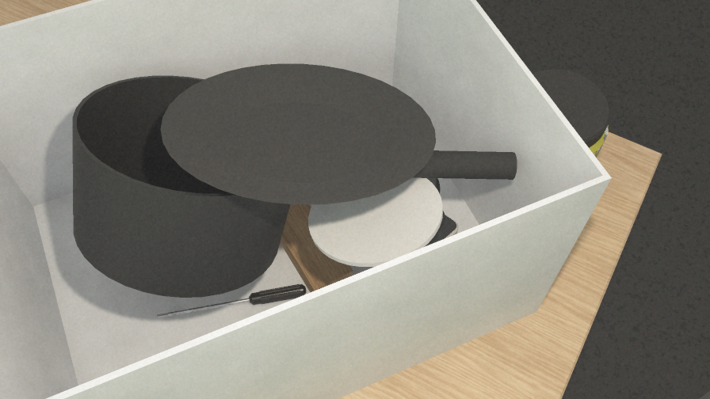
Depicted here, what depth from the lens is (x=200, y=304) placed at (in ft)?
2.161

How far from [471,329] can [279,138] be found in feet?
0.767

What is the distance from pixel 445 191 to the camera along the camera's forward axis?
28.60 inches

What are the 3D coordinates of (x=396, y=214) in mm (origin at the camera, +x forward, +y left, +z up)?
(550, -32, -12)

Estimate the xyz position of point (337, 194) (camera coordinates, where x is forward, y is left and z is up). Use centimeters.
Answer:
(48.0, 1.1, 0.3)

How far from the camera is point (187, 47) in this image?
631 millimetres

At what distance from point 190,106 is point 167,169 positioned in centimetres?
11.1

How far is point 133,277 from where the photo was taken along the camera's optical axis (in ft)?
1.711

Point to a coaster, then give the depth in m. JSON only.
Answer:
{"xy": [378, 224], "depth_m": 0.546}

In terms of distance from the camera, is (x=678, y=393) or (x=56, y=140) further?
(x=678, y=393)

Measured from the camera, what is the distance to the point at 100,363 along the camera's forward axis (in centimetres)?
62.8

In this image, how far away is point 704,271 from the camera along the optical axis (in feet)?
4.514

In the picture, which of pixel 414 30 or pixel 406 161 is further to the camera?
pixel 414 30

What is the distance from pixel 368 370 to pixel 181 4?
1.103ft

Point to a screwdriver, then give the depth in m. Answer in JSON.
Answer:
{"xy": [253, 298], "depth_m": 0.650}

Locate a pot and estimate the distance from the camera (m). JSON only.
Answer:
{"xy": [177, 223], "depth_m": 0.490}

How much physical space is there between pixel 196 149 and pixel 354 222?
0.130 meters

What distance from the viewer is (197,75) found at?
664 millimetres

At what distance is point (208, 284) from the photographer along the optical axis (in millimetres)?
532

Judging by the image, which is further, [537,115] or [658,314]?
[658,314]

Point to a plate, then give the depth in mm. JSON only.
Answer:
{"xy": [298, 134], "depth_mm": 558}
